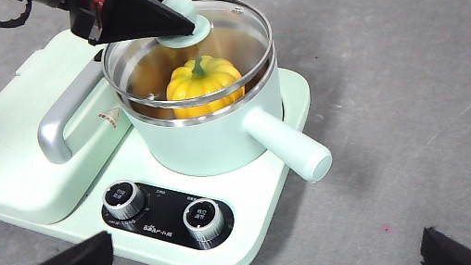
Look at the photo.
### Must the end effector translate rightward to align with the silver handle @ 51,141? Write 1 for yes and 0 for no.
0

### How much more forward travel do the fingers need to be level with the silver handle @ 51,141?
Looks like 263 millimeters.

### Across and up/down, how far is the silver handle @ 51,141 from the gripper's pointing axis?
Move the gripper 201 millimeters to the left and 67 millimeters down.

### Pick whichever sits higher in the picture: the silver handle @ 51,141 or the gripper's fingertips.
In the picture, the silver handle @ 51,141 appears higher than the gripper's fingertips.

